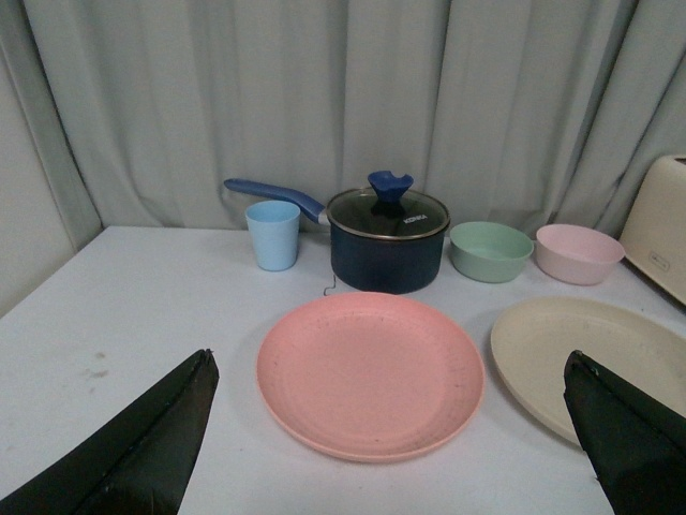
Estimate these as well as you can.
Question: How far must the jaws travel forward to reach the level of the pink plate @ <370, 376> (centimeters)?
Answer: 25.0

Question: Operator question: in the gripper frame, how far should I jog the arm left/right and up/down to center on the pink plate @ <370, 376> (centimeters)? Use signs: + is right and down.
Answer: 2.0, 25.4

